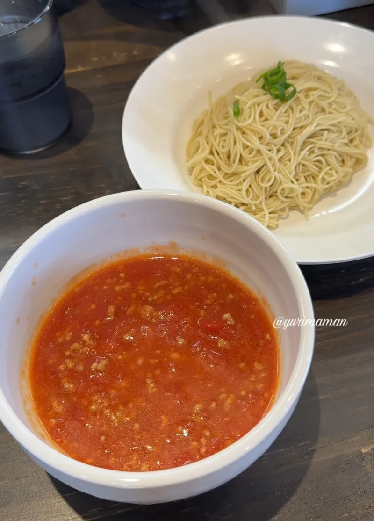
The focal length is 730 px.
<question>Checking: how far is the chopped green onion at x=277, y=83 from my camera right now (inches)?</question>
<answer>Around 20.4 in</answer>
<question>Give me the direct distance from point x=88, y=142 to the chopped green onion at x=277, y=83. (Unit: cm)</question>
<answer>Around 14.3 cm</answer>
